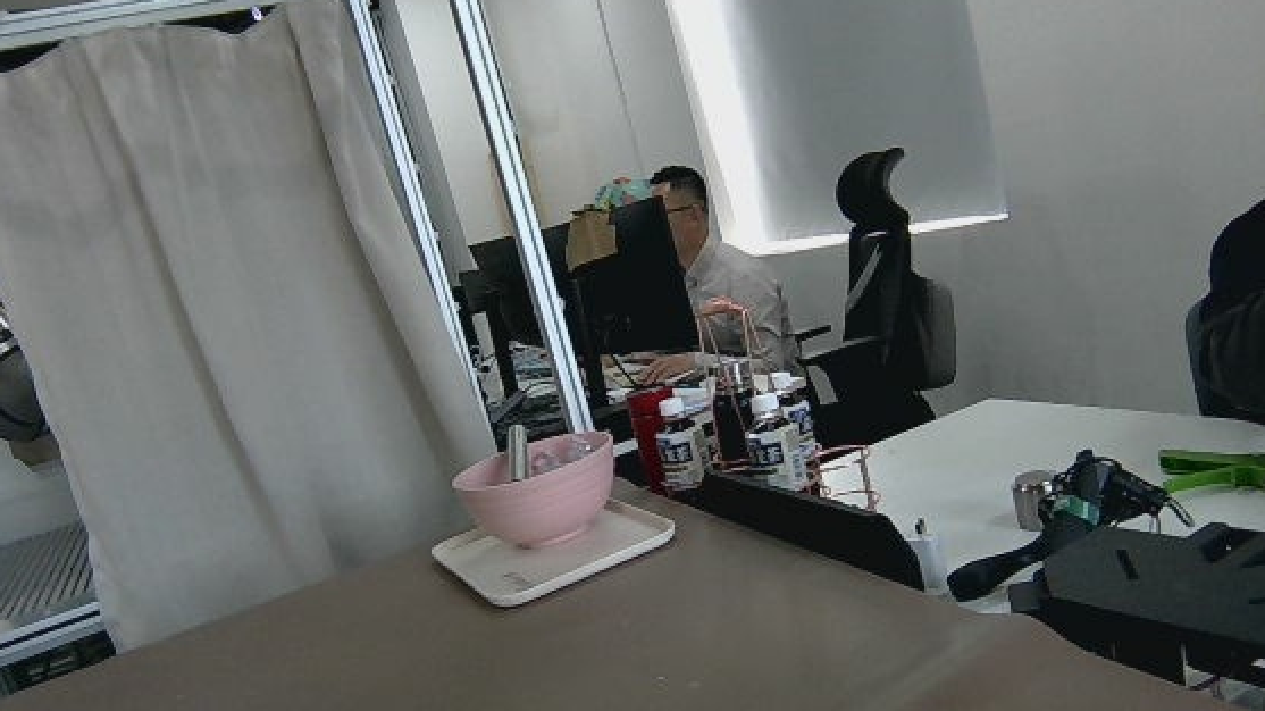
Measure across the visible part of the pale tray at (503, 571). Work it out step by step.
True span ≈ 26.2 cm
Edges: (457, 575), (673, 529)
Span in pixels = √((673 − 457)² + (575 − 529)²) = 221 px
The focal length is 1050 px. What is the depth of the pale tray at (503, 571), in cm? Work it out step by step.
Distance from the camera = focal length × true span ÷ span in pixels = 1050 × 26.2 ÷ 221 = 124.5 cm
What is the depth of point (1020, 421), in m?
1.59
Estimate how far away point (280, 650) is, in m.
1.13
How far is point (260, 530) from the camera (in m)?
1.86
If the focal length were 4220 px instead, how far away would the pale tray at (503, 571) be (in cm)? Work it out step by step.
Distance from the camera = focal length × true span ÷ span in pixels = 4220 × 26.2 ÷ 221 = 500.3 cm
